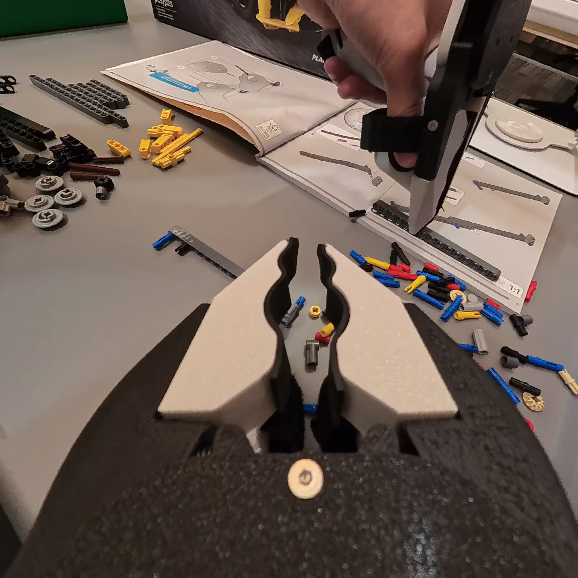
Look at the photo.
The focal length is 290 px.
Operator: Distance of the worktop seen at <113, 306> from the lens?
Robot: I'd estimate 19.9 cm.
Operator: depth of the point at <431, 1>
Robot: About 15.0 cm.
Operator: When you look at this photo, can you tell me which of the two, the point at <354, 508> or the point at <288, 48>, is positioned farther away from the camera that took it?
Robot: the point at <288, 48>
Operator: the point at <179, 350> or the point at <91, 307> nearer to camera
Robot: The point at <179, 350>, by the look of it.
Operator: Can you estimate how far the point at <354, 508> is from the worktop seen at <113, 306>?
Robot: Roughly 19.7 cm.
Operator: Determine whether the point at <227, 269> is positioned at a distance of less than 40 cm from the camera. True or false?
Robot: True.
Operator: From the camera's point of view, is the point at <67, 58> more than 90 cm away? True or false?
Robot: False.
